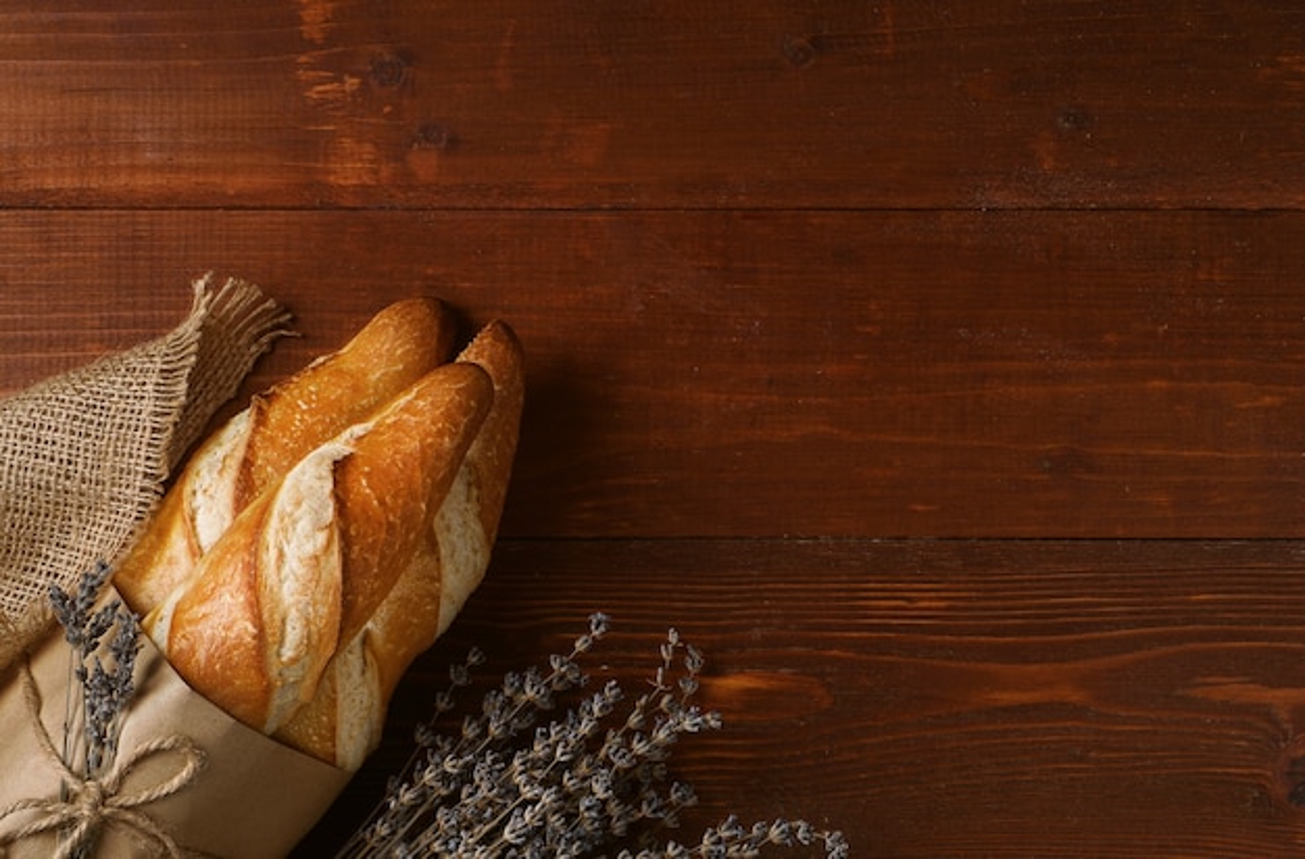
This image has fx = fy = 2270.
**depth of the baguette at x=422, y=580**
about 102.3 centimeters

**depth of the dried lavender bunch at x=94, y=670**
about 93.2 centimeters

**depth of the surface at x=276, y=113**
about 108.7 centimeters

**depth of the surface at x=851, y=476**
about 110.1 centimeters

**depth of the surface at x=1164, y=686**
about 110.3 centimeters

